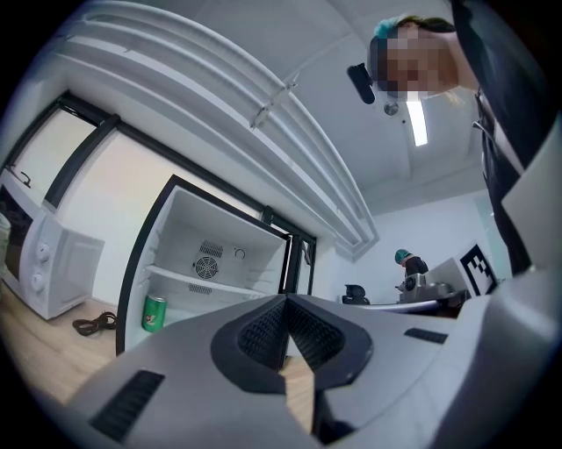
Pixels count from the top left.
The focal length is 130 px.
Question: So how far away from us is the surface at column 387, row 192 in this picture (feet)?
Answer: About 7.6 feet.

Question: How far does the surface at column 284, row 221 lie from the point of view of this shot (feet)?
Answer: About 5.0 feet.

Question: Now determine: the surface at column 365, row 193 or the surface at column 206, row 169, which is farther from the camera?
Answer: The surface at column 365, row 193.

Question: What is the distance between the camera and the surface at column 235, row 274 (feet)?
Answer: About 1.7 feet.

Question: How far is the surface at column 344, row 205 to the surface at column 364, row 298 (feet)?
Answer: About 3.6 feet.

